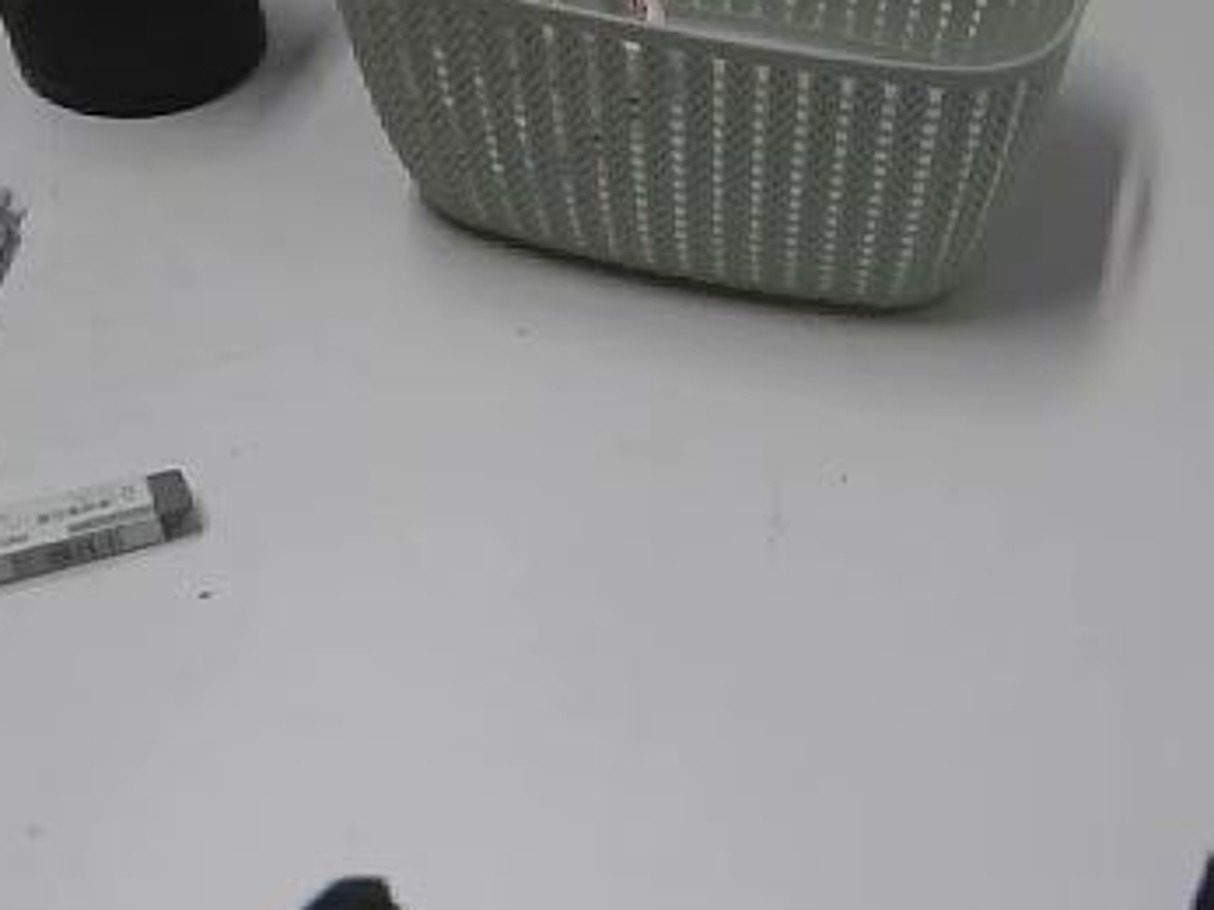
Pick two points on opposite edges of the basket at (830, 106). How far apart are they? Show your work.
Physical span ≈ 18.8 cm
Opposite edges: (369, 89), (1054, 89)
Span in pixels = 1054 - 369 = 685 px
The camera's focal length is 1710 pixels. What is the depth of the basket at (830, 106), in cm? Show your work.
Distance = focal length * physical span / span in pixels = 1710 * 18.8 / 685 = 46.9 cm
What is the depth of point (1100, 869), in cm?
39.7
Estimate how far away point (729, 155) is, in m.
0.459
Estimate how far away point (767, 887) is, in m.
0.389
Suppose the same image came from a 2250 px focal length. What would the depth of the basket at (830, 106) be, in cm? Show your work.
Distance = focal length * physical span / span in pixels = 2250 * 18.8 / 685 = 61.8 cm
